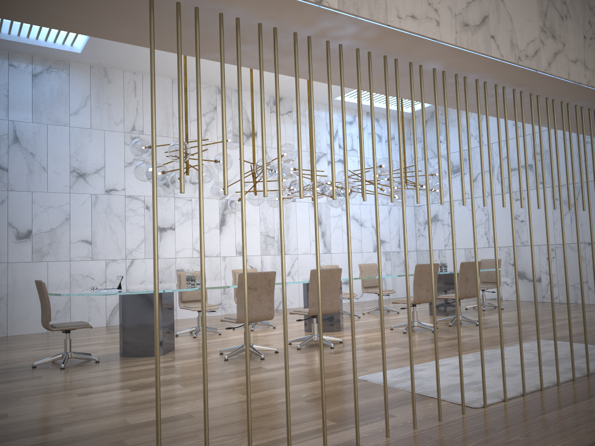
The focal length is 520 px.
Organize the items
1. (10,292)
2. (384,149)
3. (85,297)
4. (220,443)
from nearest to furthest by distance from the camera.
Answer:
(220,443) → (10,292) → (85,297) → (384,149)

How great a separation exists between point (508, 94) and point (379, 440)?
10.3 ft

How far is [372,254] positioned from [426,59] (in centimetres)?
1009

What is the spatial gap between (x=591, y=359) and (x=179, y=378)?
4.10m

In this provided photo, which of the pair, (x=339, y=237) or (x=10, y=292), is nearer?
(x=10, y=292)

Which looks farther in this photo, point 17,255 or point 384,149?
point 384,149

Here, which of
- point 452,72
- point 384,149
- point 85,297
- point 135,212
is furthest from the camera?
point 384,149

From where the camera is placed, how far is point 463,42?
3479 mm

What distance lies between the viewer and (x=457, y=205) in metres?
13.3

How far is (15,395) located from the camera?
4.59 metres

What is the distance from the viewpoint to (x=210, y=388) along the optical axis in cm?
458

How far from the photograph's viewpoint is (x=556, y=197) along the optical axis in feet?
36.3

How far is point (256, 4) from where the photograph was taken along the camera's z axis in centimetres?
279

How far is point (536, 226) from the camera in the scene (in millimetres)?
11452

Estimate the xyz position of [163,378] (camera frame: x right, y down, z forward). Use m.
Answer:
(-1.32, 1.53, 5.07)

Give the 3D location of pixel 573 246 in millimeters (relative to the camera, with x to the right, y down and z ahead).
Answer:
(5764, 492, 10772)

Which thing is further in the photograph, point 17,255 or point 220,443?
point 17,255

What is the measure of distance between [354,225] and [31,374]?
8986 millimetres

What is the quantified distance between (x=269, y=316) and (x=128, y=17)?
3.98 metres

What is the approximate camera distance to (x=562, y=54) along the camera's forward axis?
4179mm

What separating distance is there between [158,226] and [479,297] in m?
7.81

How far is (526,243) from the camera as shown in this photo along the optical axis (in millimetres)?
11661

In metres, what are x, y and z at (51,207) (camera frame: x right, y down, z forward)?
(-4.45, -0.28, 9.32)
